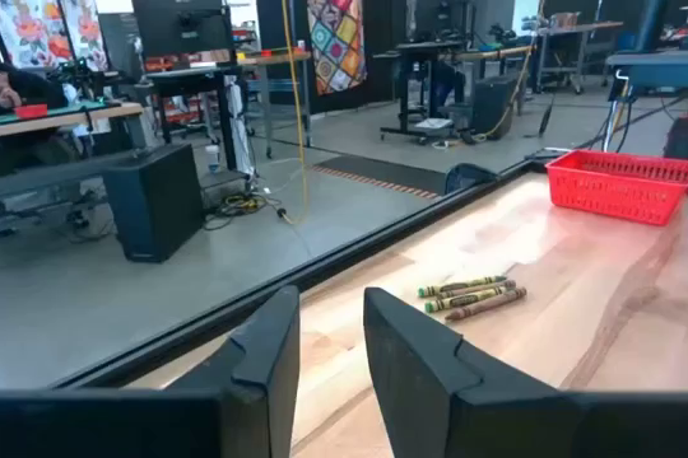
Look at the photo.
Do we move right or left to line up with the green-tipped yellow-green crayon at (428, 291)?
Should be right.
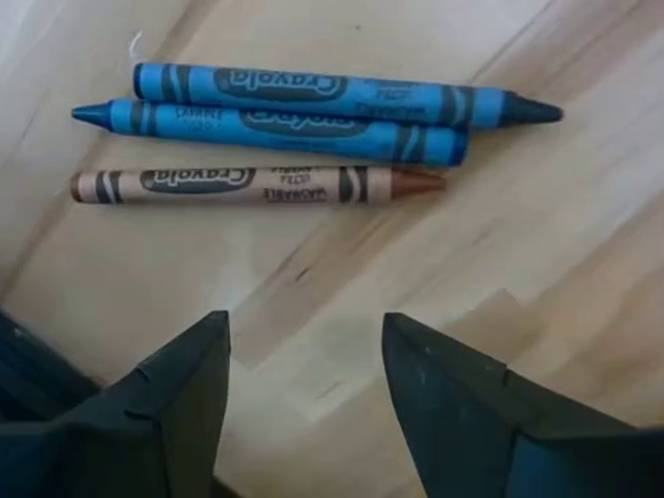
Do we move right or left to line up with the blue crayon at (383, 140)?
Should be right.
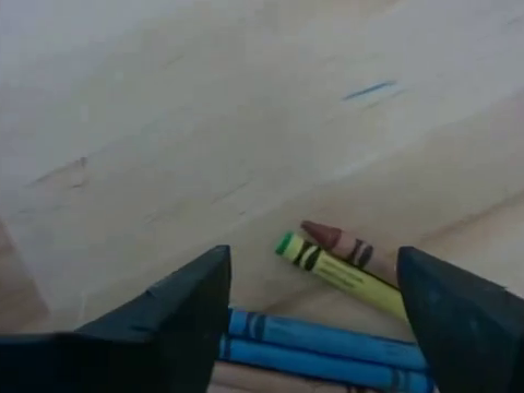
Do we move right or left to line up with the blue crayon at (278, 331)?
Should be left.
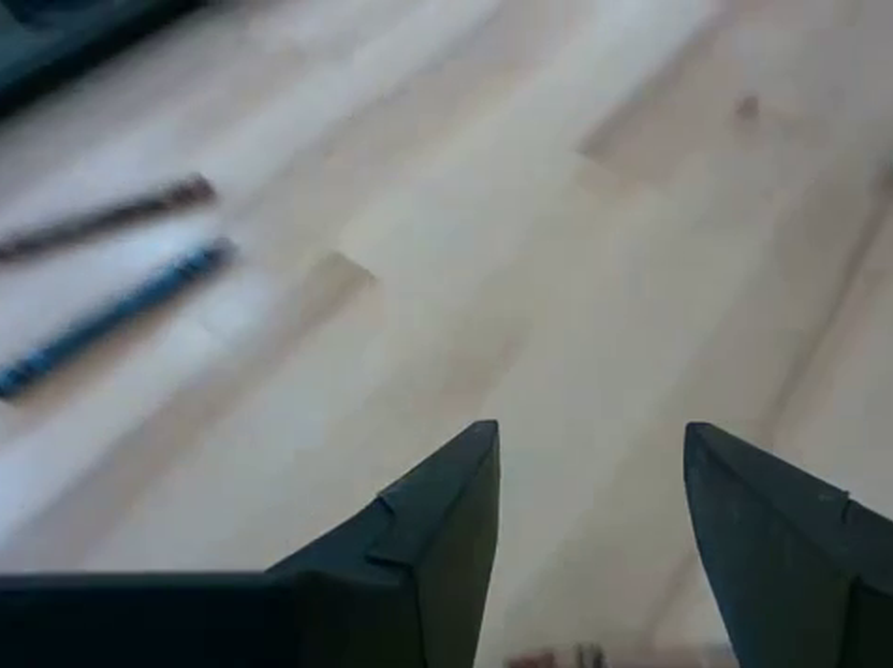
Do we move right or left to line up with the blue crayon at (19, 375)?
Should be left.
